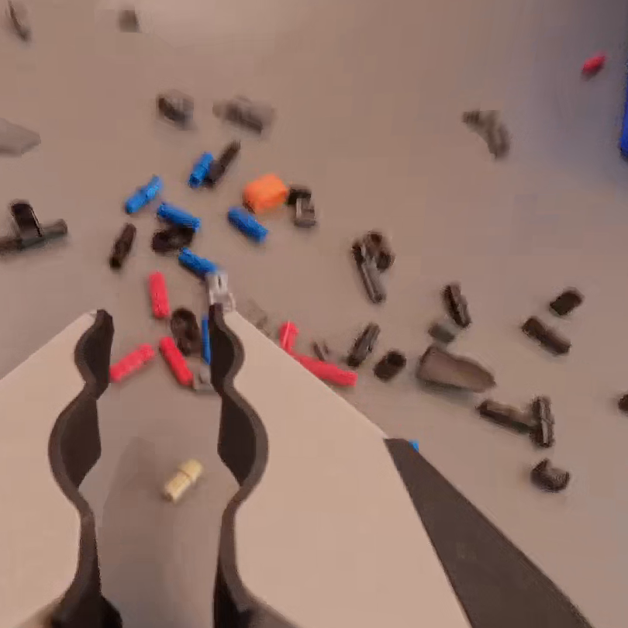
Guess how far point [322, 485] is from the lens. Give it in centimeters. That's 8.7 centimeters.
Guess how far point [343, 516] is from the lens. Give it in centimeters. That's 8.2 centimeters.
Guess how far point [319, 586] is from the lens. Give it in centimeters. That's 7.1 centimeters.
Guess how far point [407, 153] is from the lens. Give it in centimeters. That's 27.1 centimeters.
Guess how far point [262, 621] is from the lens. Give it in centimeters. That's 6.7 centimeters.
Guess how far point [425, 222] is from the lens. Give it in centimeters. That's 25.3 centimeters.
